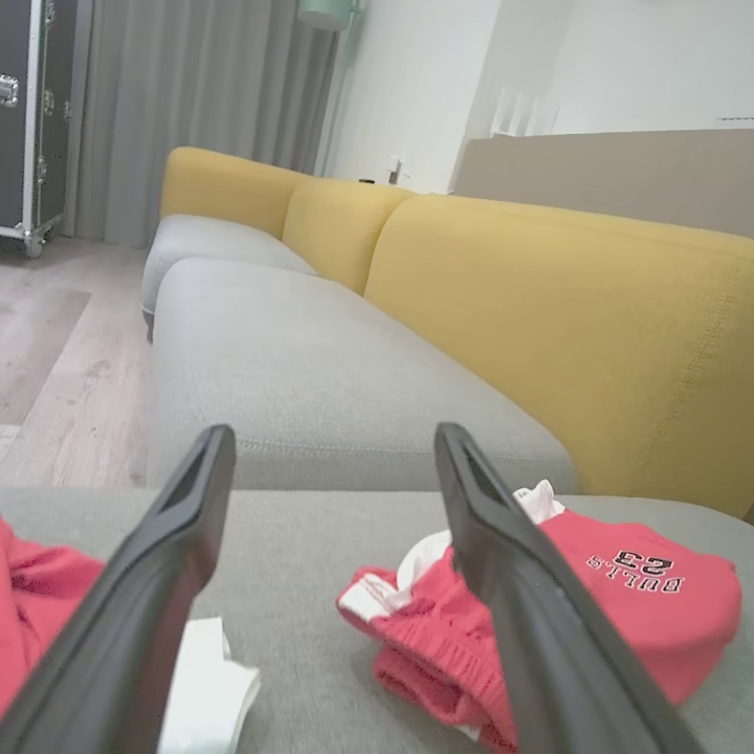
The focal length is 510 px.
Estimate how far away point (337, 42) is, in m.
3.134
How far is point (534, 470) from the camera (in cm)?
67.9
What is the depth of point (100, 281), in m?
2.251
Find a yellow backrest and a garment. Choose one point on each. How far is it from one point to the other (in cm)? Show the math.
Yellow backrest: pixel (649, 331), depth ≈ 69.5 cm
Garment: pixel (663, 588), depth ≈ 32.3 cm
Gap in the image plane ≈ 31.0 cm
Depth gap = 69.5 - 32.3 = 37.2 cm
Straight-line distance = sqrt(gap in the image plane^2 + depth gap^2) = sqrt(31.0^2 + 37.2^2) = 48.4 cm
